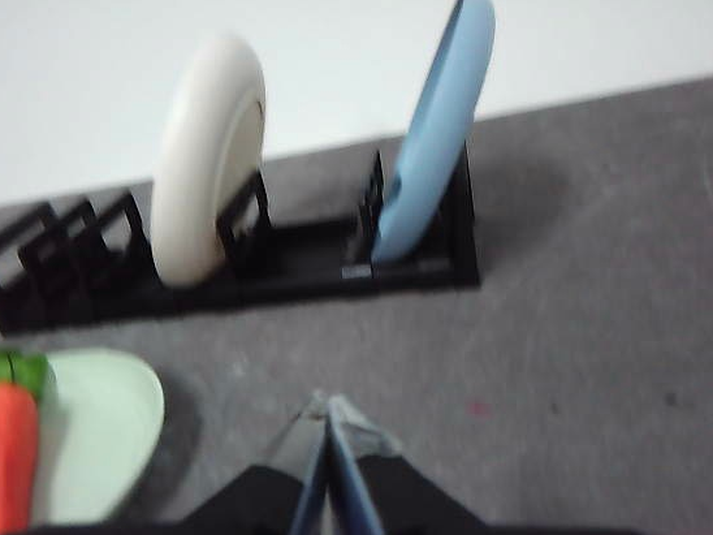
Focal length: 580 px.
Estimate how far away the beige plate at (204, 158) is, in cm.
40.3
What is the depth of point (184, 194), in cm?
37.6
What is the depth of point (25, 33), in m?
0.764
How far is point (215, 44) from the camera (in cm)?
37.4
